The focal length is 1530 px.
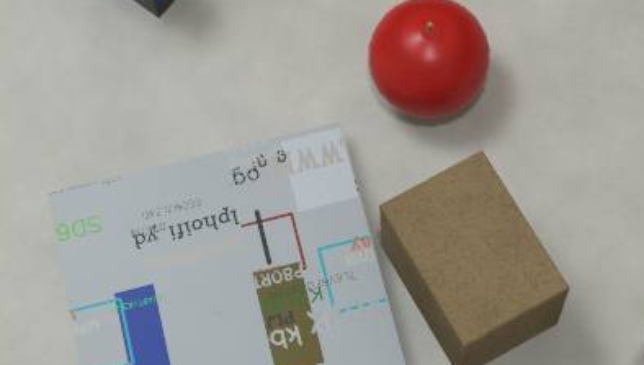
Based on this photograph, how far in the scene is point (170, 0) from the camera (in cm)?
90.4

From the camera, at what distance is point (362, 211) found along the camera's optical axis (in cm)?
83.6

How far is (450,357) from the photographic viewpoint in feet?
2.676

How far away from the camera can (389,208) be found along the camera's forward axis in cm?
78.3

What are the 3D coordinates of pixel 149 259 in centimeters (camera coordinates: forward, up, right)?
(83.3, -4.2, -9.3)

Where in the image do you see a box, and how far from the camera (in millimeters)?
(471, 264), 770 millimeters

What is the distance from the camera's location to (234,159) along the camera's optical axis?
85.0 cm

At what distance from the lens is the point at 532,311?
76.7 cm

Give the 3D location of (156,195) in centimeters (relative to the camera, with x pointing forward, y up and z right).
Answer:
(84.5, -0.7, -9.1)

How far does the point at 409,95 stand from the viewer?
83.2cm

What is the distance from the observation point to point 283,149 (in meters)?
0.851
